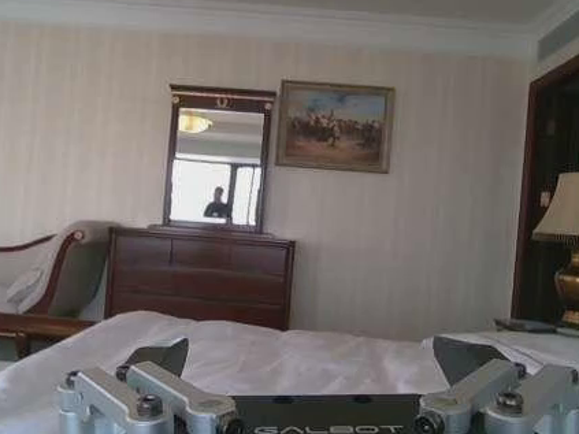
(1) Is it point x=252, y=78 or point x=112, y=322 that's closer to the camera? Reply in plain English.
Solution: Point x=112, y=322 is closest.
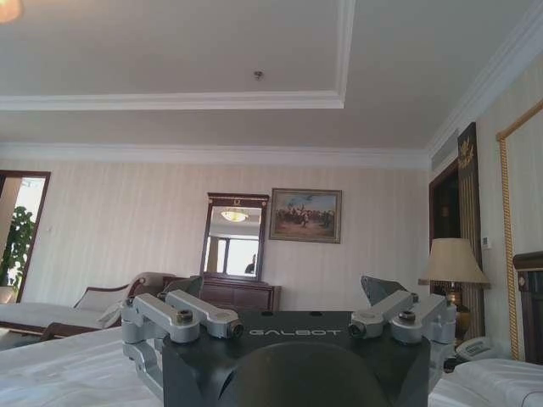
(2) Is it point x=315, y=293 or point x=39, y=147 that's closer to the camera? Reply in plain English.
Solution: Point x=315, y=293 is closest.
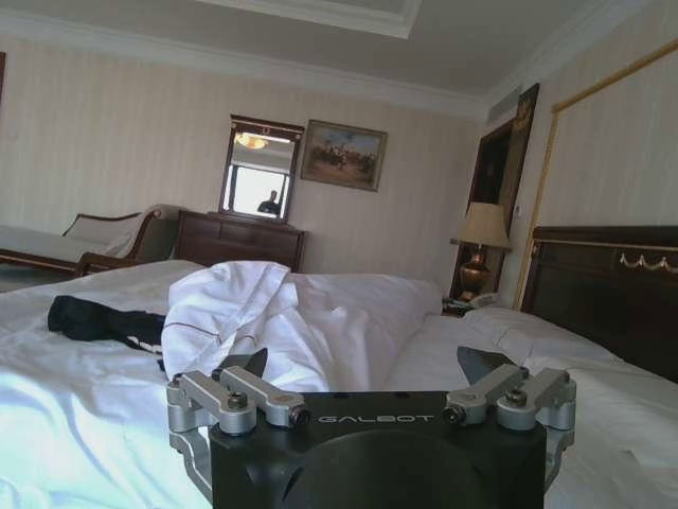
(3) Is it point x=314, y=263 or point x=487, y=35 that's closer to the camera? Reply in plain English.
Solution: Point x=487, y=35 is closest.
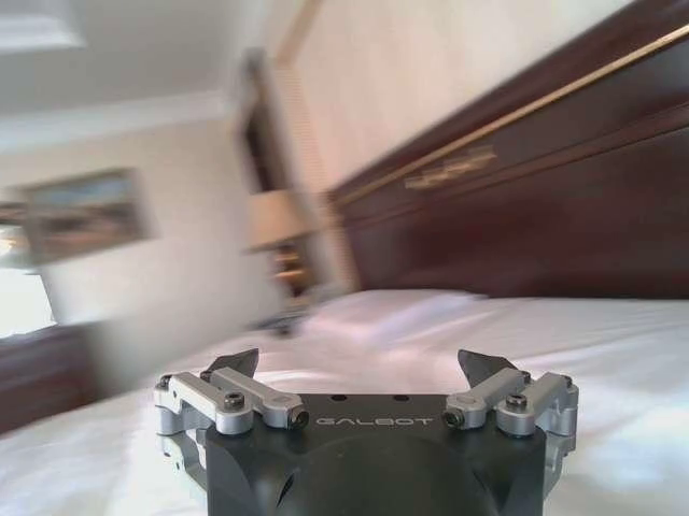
(4) Is it point x=252, y=139 or point x=618, y=346 that's closer to the camera? Reply in plain English.
Solution: Point x=618, y=346 is closest.
